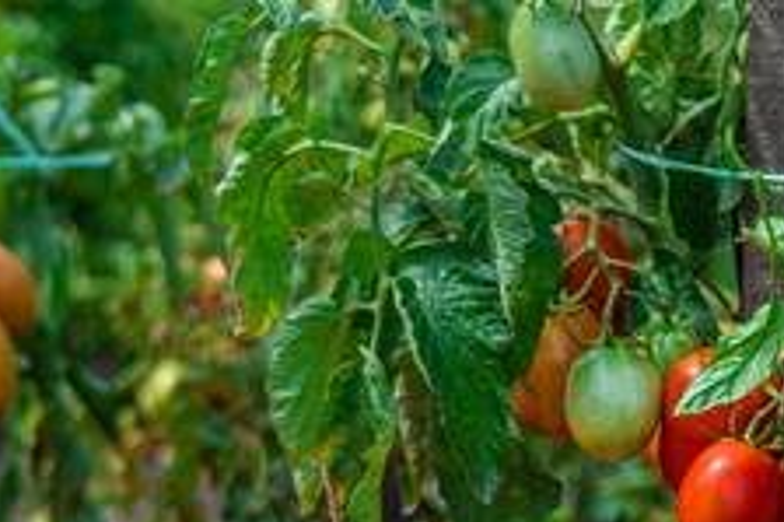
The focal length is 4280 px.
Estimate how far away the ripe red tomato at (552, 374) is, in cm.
189.4
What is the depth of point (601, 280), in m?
1.914
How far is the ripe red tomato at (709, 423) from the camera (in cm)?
187.0
